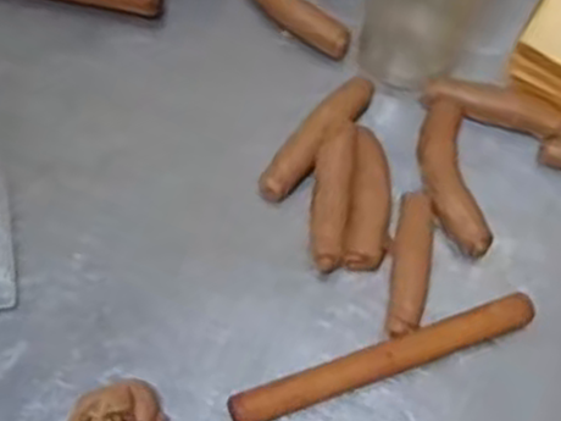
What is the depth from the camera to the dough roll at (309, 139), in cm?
74.8
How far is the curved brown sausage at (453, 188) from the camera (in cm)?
74.2
